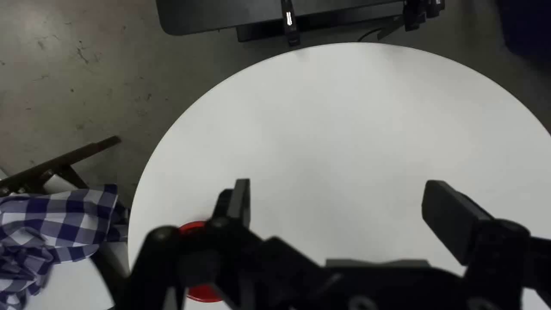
How far is pixel (417, 251) from where the picture was taken? Round it. Spell it out.
sixty-four centimetres

Tell which is farther away: pixel (252, 37) or pixel (69, 19).
pixel (69, 19)

How far are pixel (417, 251) and pixel (96, 117) from each other? Round it. Spell it out.
one hundred fifty-three centimetres

